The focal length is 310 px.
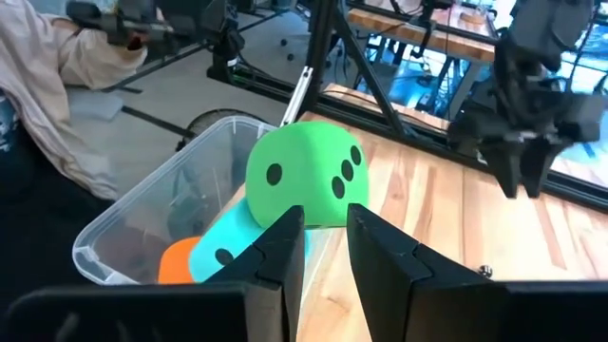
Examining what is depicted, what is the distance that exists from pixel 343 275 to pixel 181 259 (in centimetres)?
21.7

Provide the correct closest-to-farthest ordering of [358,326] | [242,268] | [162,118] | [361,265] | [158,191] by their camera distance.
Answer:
1. [242,268]
2. [361,265]
3. [158,191]
4. [358,326]
5. [162,118]

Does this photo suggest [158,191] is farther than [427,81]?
No

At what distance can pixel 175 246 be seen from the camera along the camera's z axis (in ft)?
1.091

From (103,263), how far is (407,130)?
2.030 feet

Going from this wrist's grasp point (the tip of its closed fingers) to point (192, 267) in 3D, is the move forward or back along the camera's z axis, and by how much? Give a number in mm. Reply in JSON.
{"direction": "forward", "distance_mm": 157}

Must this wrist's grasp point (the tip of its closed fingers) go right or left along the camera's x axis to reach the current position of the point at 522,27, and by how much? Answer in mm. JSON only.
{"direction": "right", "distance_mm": 222}

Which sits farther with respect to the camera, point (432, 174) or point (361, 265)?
point (432, 174)

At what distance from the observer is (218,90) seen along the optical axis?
236.6 centimetres

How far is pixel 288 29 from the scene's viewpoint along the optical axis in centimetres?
344.8

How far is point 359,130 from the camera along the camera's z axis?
0.715m

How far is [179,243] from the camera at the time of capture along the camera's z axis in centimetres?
33.6

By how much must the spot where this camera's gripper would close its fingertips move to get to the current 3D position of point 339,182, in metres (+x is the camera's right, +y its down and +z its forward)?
(0.017, -0.009, 0.120)

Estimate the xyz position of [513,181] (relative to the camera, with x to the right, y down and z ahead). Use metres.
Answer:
(0.260, 0.015, 0.377)

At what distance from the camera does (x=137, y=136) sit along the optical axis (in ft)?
5.966

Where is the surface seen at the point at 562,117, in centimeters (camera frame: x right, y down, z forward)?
(28.9, -5.8, 33.9)

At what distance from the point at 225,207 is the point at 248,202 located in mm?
235

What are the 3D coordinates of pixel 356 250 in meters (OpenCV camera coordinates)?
(0.016, 0.024, 0.092)

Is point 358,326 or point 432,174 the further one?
point 432,174

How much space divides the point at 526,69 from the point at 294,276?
1.354ft

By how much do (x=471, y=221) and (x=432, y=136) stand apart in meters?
0.239

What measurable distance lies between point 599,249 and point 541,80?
0.391 m

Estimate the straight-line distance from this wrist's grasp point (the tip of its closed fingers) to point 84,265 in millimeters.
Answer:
221

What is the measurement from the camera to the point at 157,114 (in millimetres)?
2016

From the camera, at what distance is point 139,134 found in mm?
1835

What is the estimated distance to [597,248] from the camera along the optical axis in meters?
0.539

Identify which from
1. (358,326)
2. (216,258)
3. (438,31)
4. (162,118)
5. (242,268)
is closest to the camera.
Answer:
(242,268)
